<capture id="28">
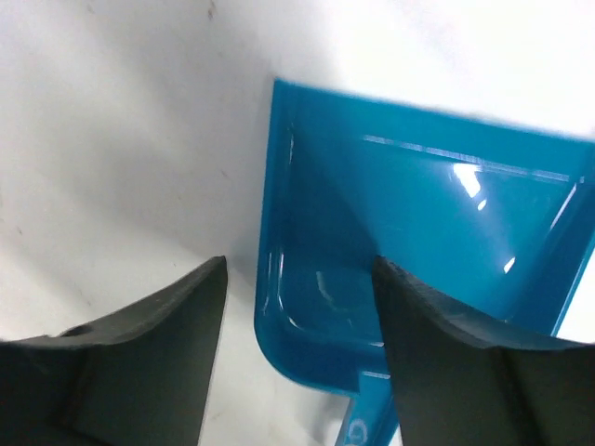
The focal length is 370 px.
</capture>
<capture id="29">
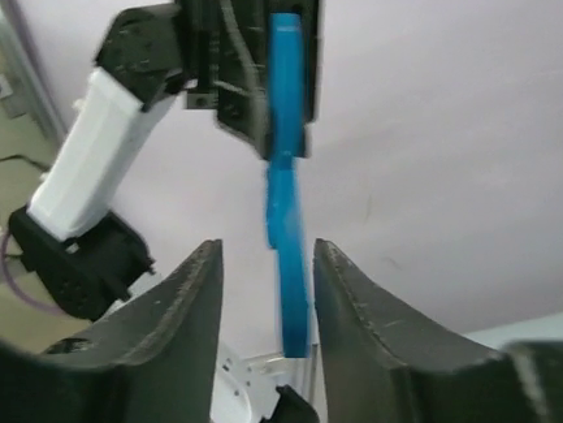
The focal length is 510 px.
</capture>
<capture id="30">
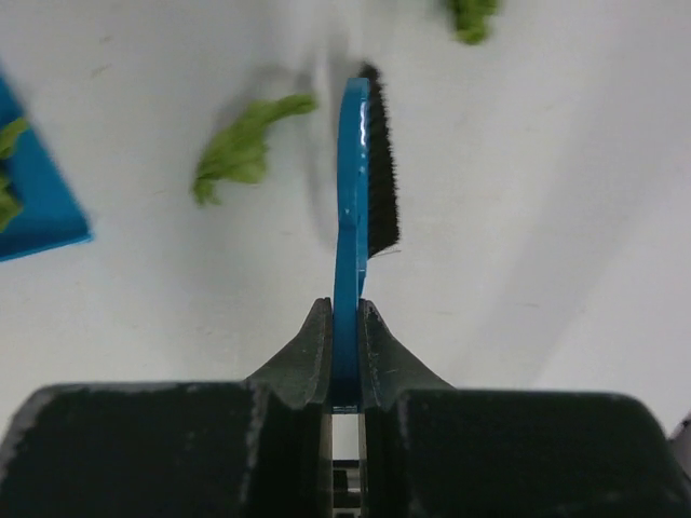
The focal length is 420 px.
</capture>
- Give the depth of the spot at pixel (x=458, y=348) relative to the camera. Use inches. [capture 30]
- ~12.2 inches
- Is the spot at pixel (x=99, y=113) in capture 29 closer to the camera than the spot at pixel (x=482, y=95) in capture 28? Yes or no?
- no
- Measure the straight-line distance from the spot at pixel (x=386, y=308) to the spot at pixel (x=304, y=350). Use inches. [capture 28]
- ~2.0 inches
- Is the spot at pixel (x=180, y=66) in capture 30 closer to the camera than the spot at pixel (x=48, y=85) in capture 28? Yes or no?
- no
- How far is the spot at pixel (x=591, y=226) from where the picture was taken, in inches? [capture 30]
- ~10.5 inches
